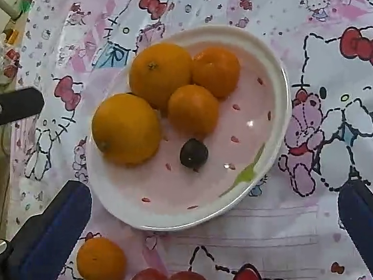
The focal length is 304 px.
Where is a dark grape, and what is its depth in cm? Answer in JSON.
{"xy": [193, 154], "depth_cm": 23.7}
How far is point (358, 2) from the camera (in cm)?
24.6
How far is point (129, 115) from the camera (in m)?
0.24
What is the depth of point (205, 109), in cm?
24.0
